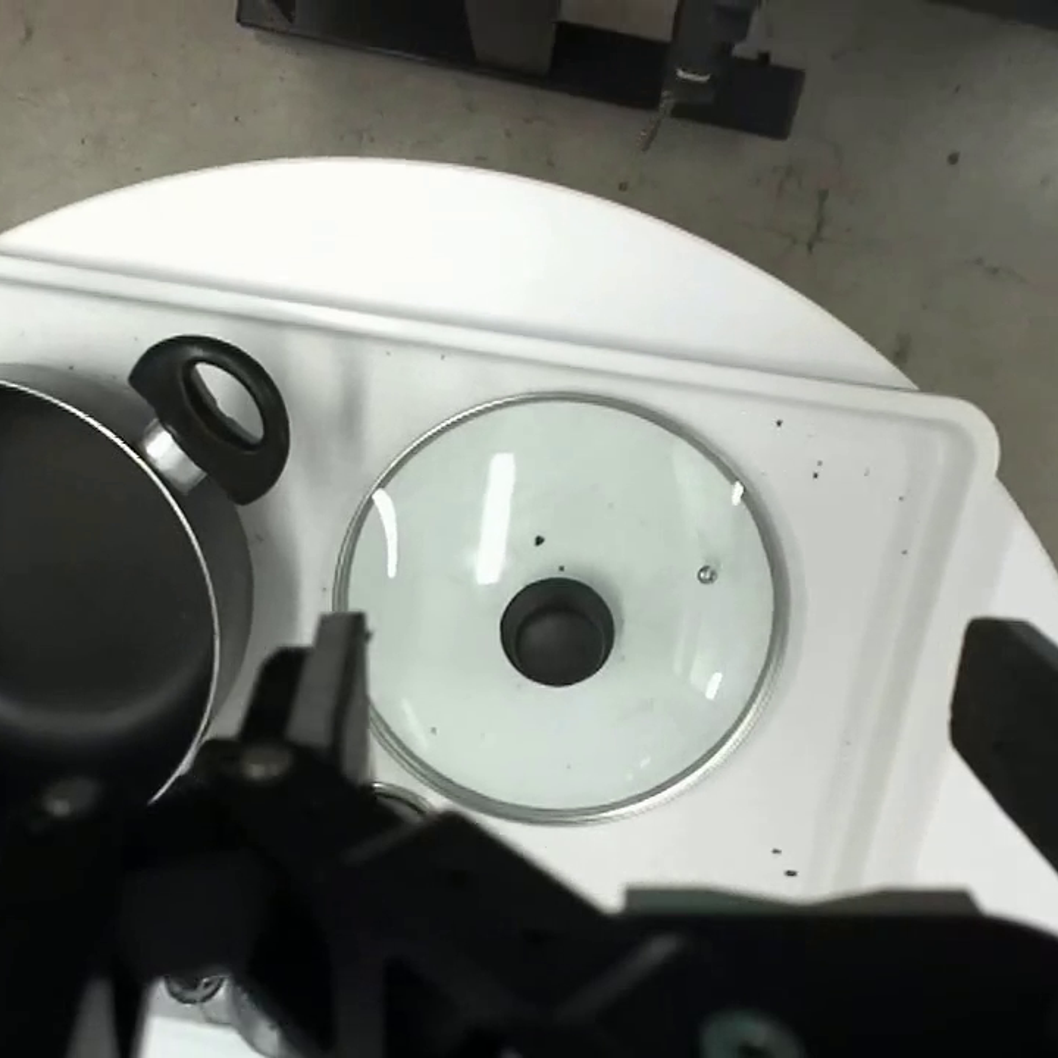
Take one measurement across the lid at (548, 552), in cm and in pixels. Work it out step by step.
Physical span ≈ 24.5 cm
Opposite edges: (502, 402), (628, 808)
Span in pixels = √((628 − 502)² + (808 − 402)²) = 425 px
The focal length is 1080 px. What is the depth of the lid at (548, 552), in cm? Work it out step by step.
Distance from the camera = focal length × physical span / span in pixels = 1080 × 24.5 / 425 = 62.3 cm
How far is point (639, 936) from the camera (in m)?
0.086
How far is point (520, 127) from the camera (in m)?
1.212
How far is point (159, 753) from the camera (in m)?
0.612
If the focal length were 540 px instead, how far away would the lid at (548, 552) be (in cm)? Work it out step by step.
Distance from the camera = focal length × physical span / span in pixels = 540 × 24.5 / 425 = 31.1 cm
